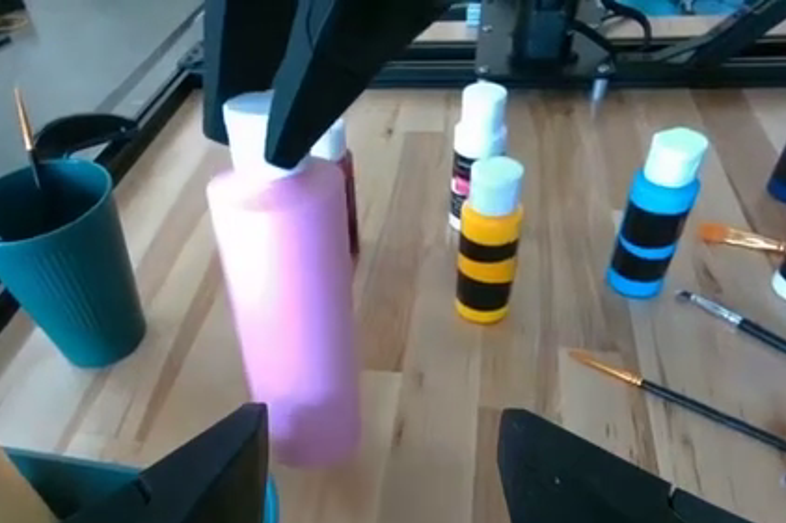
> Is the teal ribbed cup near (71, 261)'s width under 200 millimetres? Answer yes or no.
Yes.
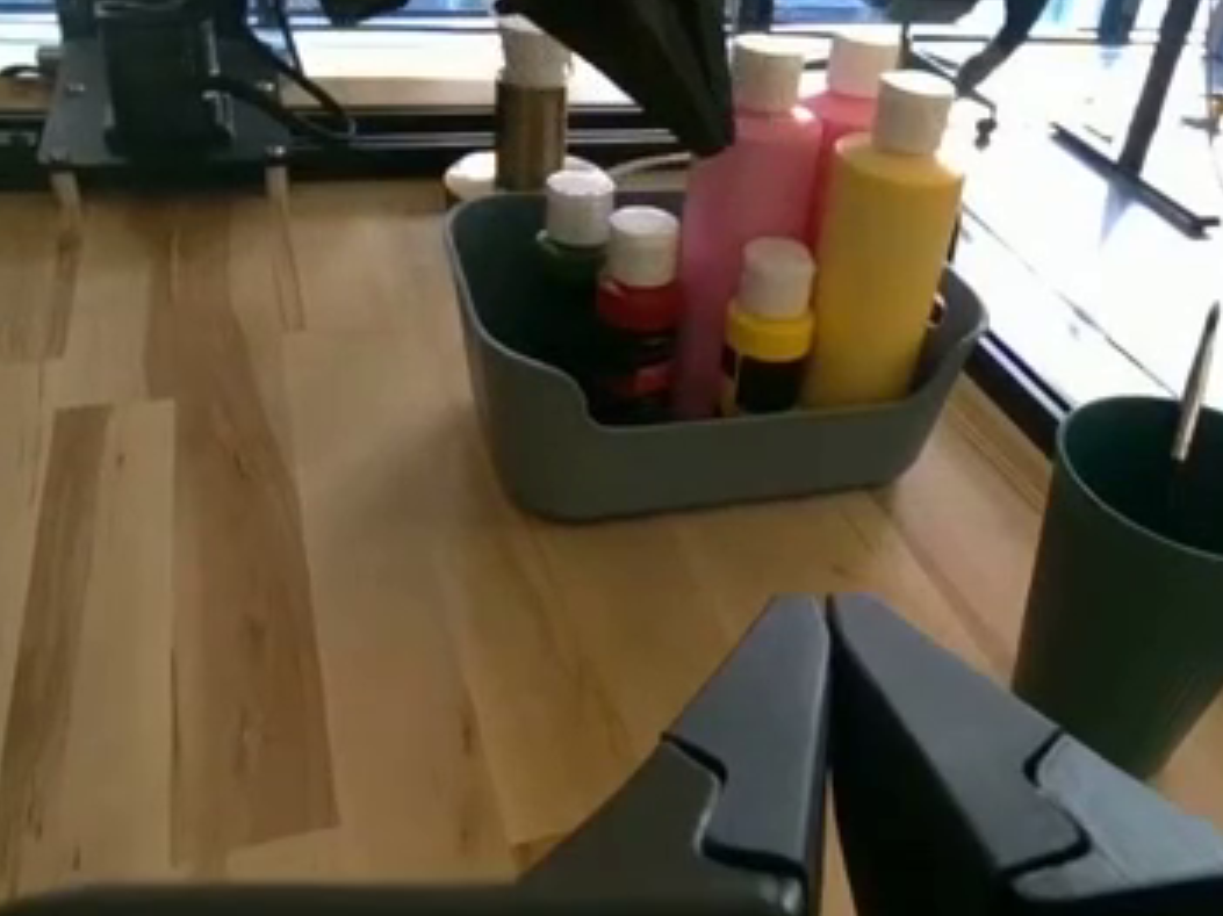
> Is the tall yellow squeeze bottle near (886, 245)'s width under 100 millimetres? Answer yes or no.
Yes.
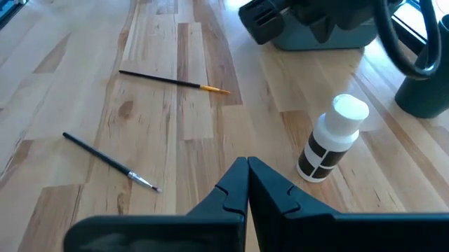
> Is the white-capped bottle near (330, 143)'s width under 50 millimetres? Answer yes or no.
Yes.
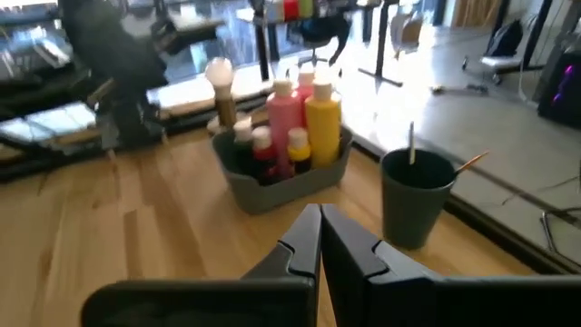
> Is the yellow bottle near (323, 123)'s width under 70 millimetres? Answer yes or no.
Yes.
